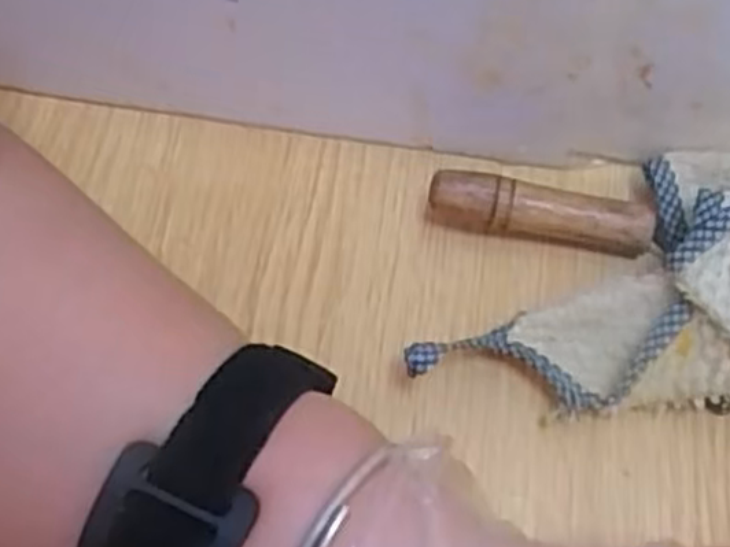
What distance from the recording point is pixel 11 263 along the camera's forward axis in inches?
9.83

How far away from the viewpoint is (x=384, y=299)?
32.6 cm

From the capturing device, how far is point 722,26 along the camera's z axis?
27.7 cm

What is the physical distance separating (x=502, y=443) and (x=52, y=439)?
13.5 cm

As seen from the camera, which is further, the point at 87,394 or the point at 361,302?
the point at 361,302

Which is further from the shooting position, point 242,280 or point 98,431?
point 242,280

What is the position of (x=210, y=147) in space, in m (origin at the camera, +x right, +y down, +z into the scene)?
(-0.056, -0.046, 0.355)

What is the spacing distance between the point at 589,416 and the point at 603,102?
0.339 feet

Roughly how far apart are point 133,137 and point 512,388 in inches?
6.42

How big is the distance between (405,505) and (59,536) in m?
0.091

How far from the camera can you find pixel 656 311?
0.993 ft

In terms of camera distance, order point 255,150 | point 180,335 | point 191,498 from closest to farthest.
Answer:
point 191,498, point 180,335, point 255,150

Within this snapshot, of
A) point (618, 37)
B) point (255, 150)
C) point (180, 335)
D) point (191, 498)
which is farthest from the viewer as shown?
point (255, 150)

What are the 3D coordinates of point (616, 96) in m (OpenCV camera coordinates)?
(0.082, -0.058, 0.313)

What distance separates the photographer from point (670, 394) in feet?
0.964

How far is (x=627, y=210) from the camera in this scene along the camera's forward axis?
0.315 metres

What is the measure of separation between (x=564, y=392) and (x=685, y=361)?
38mm

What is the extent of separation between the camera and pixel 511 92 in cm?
31.2

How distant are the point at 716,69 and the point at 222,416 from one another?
18.3 centimetres

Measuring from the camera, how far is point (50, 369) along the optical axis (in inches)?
9.40

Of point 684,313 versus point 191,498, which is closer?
point 191,498

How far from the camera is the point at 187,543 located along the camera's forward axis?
8.86 inches

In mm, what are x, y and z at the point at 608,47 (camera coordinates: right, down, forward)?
(74, -69, 291)
